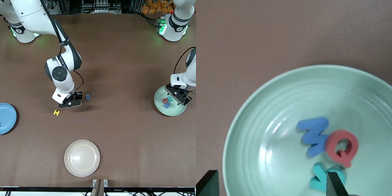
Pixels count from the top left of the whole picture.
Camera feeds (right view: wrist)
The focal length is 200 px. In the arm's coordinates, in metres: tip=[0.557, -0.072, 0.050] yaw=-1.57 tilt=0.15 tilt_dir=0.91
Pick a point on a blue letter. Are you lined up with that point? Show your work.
Blue letter: pixel (313, 134)
Going straight down, the gripper lands at: (281, 165)
Gap right in the picture ≈ 0.035 m
Gap up in the picture ≈ 0.034 m
Picture right, in the arm's axes = (cos(yaw), sin(yaw)) = (cos(-1.57), sin(-1.57)) = (0.001, -1.000)
Picture up, in the arm's axes = (-sin(yaw), cos(yaw)) = (1.000, 0.001)
Move = gap right * picture right + gap up * picture up = 0.035 * (0.001, -1.000) + 0.034 * (1.000, 0.001) = (0.034, -0.035) m
Target = tip + move = (0.557, -0.072) + (0.034, -0.035) = (0.591, -0.107) m
Distance to move = sqrt(0.034^2 + (-0.035)^2) = 0.049 m
Lined up (within 0.02 m)? 0.049 >= 0.02, so no
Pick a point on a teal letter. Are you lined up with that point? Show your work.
Teal letter: pixel (321, 177)
Going straight down, the gripper lands at: (281, 165)
Gap right in the picture ≈ 0.042 m
Gap up in the picture ≈ -0.011 m
Picture right, in the arm's axes = (cos(yaw), sin(yaw)) = (cos(-1.57), sin(-1.57)) = (0.001, -1.000)
Picture up, in the arm's axes = (-sin(yaw), cos(yaw)) = (1.000, 0.001)
Move = gap right * picture right + gap up * picture up = 0.042 * (0.001, -1.000) + (-0.011) * (1.000, 0.001) = (-0.011, -0.042) m
Target = tip + move = (0.557, -0.072) + (-0.011, -0.042) = (0.546, -0.114) m
Distance to move = sqrt((-0.011)^2 + (-0.042)^2) = 0.043 m
Lined up (within 0.02 m)? 0.043 >= 0.02, so no
